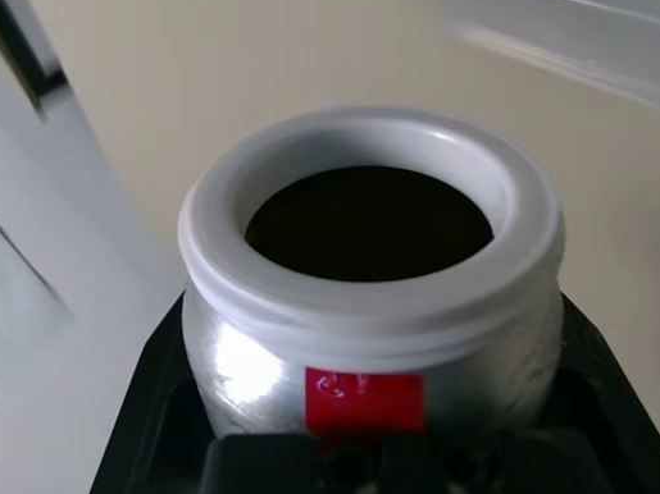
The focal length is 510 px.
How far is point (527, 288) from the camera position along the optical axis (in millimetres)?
67

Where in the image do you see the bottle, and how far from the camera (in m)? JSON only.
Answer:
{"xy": [372, 294], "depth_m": 0.065}

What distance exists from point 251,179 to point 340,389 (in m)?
0.04

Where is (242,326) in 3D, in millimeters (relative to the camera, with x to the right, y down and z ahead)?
(-12, 11, 69)

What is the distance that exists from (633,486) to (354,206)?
60 mm

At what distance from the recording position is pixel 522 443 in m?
0.06

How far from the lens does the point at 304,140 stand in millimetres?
91

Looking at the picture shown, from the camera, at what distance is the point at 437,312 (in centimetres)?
6.2

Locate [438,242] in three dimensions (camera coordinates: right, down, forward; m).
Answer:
(0.020, -0.001, 0.093)

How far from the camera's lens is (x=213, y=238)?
72 mm

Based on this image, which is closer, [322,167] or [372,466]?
[372,466]

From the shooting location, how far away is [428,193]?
3.67 inches

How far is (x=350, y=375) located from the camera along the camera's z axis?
6.7cm

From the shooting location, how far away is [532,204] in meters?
0.07

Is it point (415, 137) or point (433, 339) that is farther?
point (415, 137)

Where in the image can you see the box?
[604,14]

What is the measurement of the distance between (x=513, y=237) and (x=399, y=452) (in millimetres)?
33

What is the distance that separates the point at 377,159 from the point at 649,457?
6.2 centimetres
